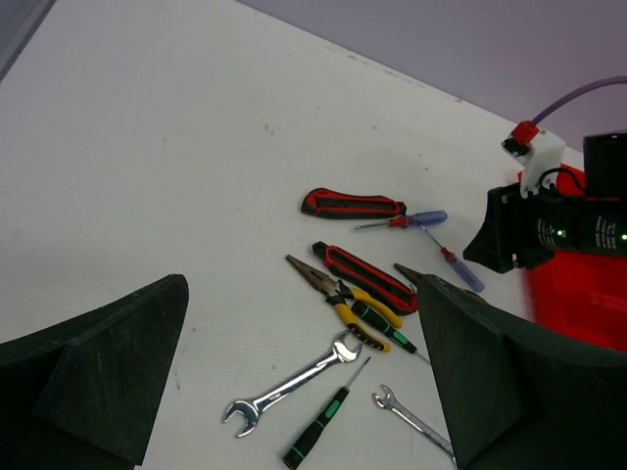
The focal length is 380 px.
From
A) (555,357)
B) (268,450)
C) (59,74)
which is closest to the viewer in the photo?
(555,357)

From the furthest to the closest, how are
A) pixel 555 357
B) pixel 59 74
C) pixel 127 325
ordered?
1. pixel 59 74
2. pixel 127 325
3. pixel 555 357

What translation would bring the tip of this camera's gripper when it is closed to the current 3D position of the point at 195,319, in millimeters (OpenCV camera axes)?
(-118, 65, 243)

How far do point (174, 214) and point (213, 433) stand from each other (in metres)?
0.23

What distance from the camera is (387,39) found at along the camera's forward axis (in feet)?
2.13

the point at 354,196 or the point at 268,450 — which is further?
the point at 354,196

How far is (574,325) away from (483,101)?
1.447 ft

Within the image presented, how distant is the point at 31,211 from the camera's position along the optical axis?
37.5cm

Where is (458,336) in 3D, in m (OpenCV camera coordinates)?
(0.040, 0.027, 0.108)

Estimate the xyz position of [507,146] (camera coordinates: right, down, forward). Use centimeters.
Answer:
(21.0, -10.3, 41.6)

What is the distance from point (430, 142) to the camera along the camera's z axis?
651 mm

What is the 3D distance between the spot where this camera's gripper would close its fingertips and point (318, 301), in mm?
308

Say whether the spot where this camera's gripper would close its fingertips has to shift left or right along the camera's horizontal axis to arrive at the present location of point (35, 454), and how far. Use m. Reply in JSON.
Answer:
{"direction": "left", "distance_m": 0.048}

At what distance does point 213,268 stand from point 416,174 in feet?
1.17

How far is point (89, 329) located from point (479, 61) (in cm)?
75.4

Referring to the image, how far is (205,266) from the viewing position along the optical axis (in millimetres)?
418

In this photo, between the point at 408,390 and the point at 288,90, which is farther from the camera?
the point at 288,90

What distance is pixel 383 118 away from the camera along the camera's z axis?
2.063 feet

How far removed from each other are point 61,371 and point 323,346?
1.222 ft

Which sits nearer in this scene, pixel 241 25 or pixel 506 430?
pixel 506 430

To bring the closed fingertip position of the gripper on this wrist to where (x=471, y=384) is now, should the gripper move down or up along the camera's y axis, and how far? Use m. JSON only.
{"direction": "down", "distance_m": 0.021}

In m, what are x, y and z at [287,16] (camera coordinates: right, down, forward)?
(-0.047, -0.371, 0.627)

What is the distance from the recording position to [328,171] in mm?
539

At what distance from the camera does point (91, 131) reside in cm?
43.2

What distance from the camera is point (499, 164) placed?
70.0cm

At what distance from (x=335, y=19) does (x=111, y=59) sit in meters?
0.35

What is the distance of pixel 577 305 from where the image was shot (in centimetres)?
53.4
